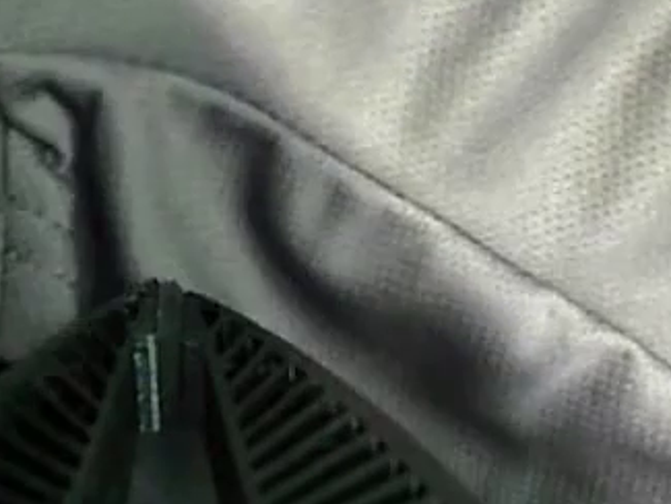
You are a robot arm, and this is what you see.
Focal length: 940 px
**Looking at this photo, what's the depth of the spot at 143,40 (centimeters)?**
12.8cm

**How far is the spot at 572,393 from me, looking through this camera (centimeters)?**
14.5cm

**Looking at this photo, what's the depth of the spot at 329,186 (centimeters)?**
13.4cm

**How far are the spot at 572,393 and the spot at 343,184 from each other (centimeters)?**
4.6cm

